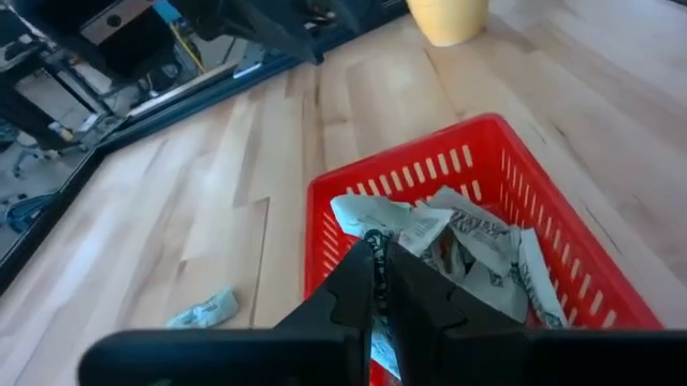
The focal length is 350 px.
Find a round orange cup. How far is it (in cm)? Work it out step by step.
Position in the image: (449, 19)
Edges: (418, 23), (484, 23)
Size in pixels = 484 − 418 = 66 px
True size ≈ 7.0 cm
Depth = focal length × true size / size in pixels = 350 × 7.0 / 66 = 37.1 cm
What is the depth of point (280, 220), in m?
0.291
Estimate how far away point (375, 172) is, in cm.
20.4
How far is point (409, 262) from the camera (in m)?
0.088
